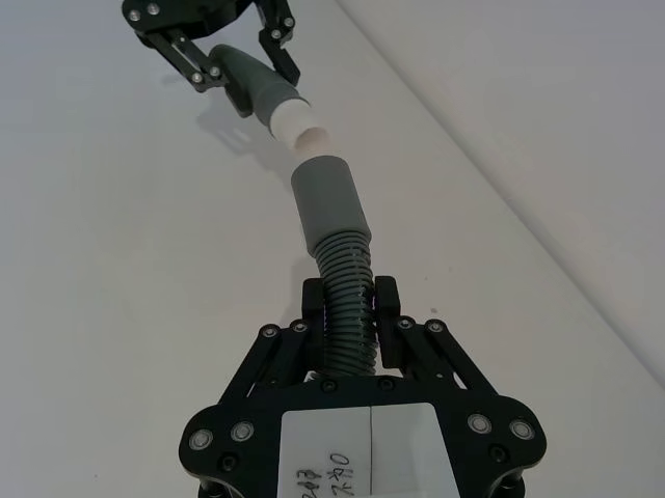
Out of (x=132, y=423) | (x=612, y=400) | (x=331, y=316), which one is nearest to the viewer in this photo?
(x=331, y=316)

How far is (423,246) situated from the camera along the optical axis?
0.351 meters

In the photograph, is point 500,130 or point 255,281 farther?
point 500,130

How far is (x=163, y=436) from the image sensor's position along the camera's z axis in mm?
231

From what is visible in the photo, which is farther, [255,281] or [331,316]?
[255,281]

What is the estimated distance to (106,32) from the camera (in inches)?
15.40

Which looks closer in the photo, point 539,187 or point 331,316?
point 331,316

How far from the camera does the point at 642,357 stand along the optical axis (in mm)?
341

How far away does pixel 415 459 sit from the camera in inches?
3.82

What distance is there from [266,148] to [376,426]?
11.71 inches

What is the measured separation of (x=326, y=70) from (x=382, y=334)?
375mm

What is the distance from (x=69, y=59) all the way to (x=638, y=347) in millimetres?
561

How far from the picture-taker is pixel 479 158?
0.413 m

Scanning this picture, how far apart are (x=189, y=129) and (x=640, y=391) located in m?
0.432

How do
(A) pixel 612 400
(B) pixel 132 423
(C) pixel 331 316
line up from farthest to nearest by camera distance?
(A) pixel 612 400 → (B) pixel 132 423 → (C) pixel 331 316

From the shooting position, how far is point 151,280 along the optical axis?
277 mm

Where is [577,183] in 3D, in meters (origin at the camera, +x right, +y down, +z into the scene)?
(0.208, -0.057, 0.348)

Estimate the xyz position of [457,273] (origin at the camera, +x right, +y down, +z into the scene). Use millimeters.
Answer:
(104, 21, 345)

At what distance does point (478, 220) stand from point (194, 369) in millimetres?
275

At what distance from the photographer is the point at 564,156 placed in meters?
0.348

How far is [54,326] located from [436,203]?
312 mm

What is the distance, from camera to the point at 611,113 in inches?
12.05

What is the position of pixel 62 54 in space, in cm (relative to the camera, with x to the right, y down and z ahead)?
(-24.5, -17.6, 36.5)
